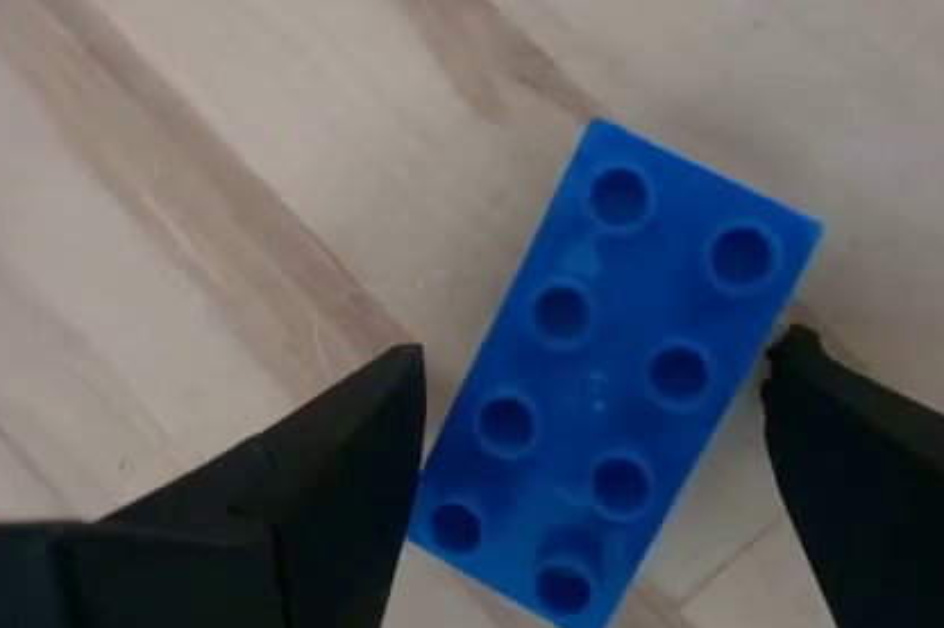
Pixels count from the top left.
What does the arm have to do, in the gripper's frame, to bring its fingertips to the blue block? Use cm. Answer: Relative to the gripper's fingertips, the blue block is positioned 0.6 centimetres to the right, 2.3 centimetres up and 1.6 centimetres back.
